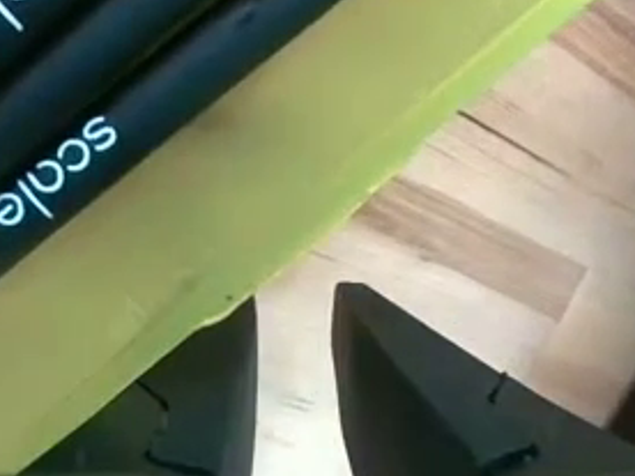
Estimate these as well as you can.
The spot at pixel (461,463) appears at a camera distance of 0.067 meters.
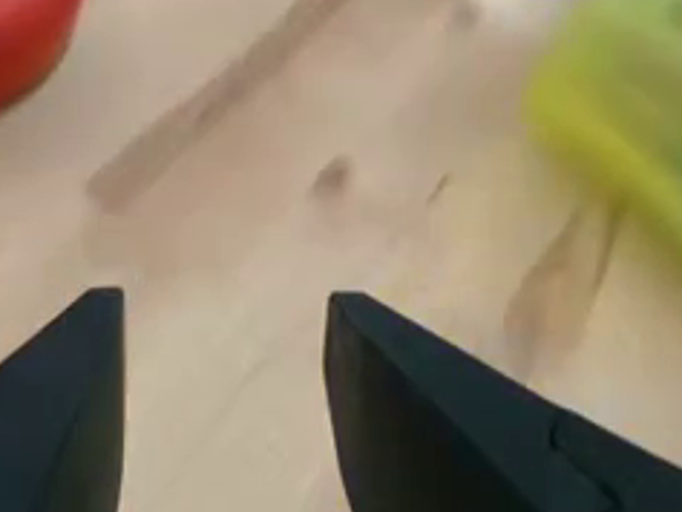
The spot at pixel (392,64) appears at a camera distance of 0.297 meters.
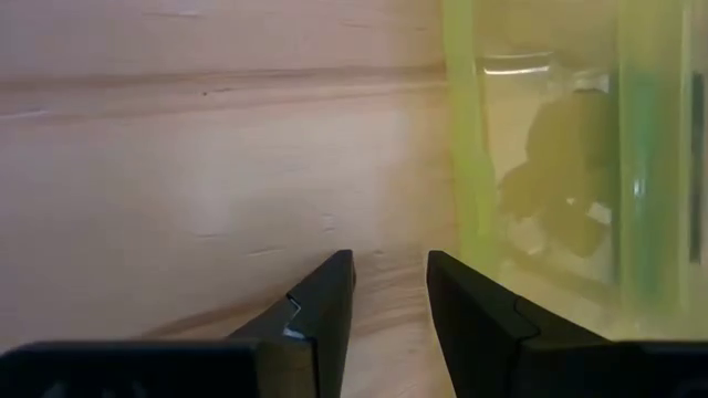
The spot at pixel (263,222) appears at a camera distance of 0.085 meters.
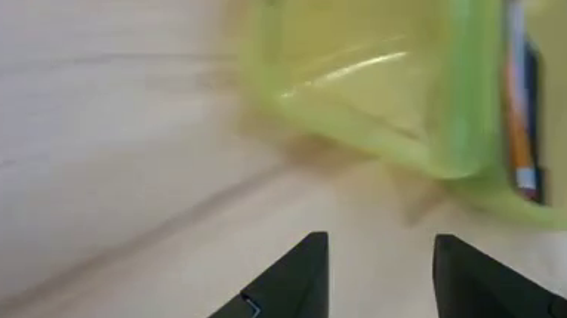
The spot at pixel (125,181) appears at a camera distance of 0.160 meters.
